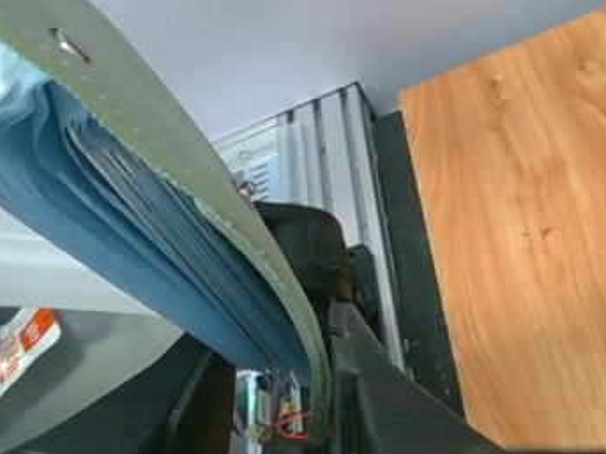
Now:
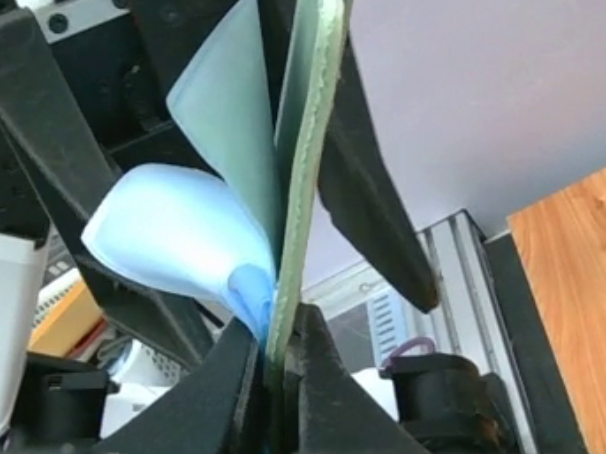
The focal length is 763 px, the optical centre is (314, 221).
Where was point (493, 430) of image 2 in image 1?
[348, 288]
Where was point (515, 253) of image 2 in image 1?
[402, 129]
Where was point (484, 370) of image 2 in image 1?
[354, 239]
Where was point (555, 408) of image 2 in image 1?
[421, 283]
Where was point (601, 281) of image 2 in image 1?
[484, 160]
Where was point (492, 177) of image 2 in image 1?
[388, 49]
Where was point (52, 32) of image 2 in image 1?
out of view
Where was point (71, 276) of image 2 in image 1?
out of view
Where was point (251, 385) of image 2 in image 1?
on the gripper
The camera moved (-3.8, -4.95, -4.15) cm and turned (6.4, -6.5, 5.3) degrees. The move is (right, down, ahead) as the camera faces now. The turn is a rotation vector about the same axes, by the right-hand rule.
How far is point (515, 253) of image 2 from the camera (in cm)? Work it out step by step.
Same point in image 1: (402, 129)
Lens distortion: small
Without the rotation = (402, 129) rotated by (-6.4, 6.5, -5.3) degrees = (485, 202)
Shift in y = 202 - 253 = -51 px
Pixels from centre = 202 - 221 = -19 px
Depth = (focal length * move down - pixels from centre * move ahead) / shift = (763 * (-4.95) - (-19) * (-4.15)) / (-51) = (-3776.85 - 78.85) / (-51) = -3855.7 / (-51) = 75.6 cm
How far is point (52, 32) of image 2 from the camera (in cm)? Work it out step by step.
Same point in image 1: out of view, so can't triangulate
Depth ≈ 21.1 cm
